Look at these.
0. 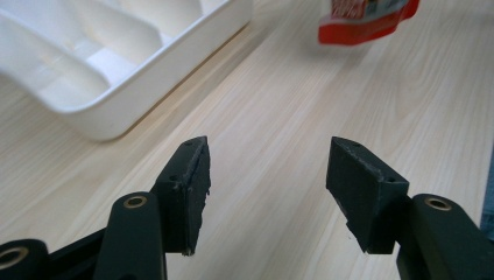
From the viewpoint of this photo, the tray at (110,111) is 17.6 cm away.
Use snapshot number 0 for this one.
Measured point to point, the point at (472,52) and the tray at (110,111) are 34.1 cm apart.
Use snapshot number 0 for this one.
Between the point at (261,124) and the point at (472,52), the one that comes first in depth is the point at (261,124).
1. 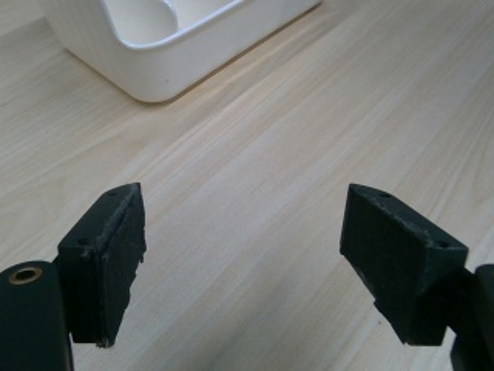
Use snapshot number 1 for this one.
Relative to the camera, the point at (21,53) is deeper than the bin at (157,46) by 7.5 cm.
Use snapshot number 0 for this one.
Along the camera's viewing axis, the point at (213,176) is 19.0 cm out.
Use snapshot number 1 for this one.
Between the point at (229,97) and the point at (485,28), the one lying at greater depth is the point at (485,28).
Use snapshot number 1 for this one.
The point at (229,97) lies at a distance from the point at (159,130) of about 5.5 cm.
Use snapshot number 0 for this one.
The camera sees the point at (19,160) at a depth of 20.0 cm.
